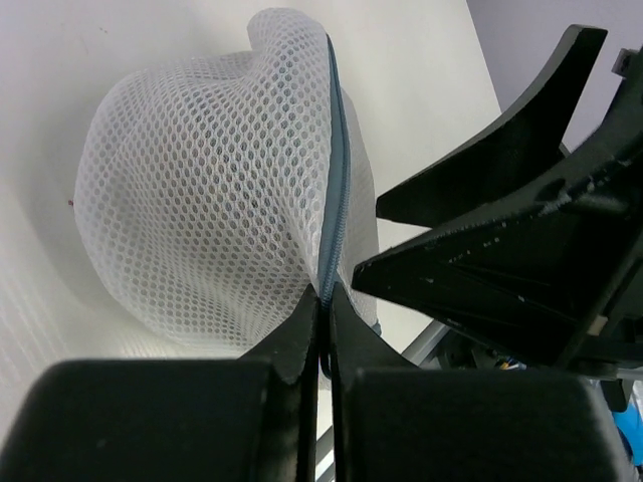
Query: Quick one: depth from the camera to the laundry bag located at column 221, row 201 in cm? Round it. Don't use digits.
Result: Fourteen centimetres
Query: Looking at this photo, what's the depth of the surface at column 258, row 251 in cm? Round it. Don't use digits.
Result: Fourteen centimetres
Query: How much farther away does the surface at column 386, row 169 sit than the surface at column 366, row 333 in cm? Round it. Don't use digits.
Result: Twenty-eight centimetres
